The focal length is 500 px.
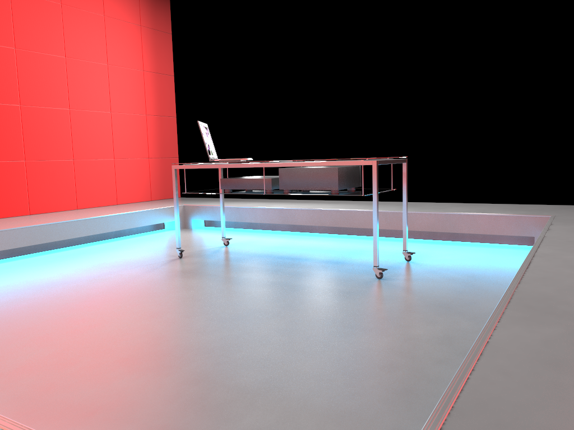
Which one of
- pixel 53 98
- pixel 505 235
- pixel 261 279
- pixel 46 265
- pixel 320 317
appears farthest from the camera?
pixel 53 98

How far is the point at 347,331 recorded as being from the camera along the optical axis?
2.00 meters

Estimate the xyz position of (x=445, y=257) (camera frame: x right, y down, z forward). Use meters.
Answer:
(1.08, 0.29, 3.36)

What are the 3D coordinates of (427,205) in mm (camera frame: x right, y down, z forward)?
(1254, -87, 4423)

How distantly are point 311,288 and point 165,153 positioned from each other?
3.90 meters

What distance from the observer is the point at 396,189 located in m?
4.81

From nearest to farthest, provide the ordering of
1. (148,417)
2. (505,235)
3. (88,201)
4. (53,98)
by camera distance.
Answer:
(148,417) → (505,235) → (53,98) → (88,201)

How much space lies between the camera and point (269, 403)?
1433mm

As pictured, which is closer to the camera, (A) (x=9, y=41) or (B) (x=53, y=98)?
(A) (x=9, y=41)

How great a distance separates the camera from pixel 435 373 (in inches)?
62.9

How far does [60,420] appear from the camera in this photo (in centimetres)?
137

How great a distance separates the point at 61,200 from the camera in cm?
487

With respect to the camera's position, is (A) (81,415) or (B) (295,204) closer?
(A) (81,415)

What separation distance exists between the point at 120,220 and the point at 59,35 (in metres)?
1.93

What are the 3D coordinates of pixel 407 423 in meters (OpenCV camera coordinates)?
(0.32, 0.55, 1.30)

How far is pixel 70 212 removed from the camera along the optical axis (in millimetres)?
4747

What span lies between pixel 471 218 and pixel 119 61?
4000 millimetres

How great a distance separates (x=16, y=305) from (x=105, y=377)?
117cm

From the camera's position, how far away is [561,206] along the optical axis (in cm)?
398

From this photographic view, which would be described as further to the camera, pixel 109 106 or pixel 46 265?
pixel 109 106

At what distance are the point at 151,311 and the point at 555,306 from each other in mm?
1702

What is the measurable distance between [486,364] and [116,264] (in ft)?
9.52

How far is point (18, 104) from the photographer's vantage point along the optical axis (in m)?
4.48
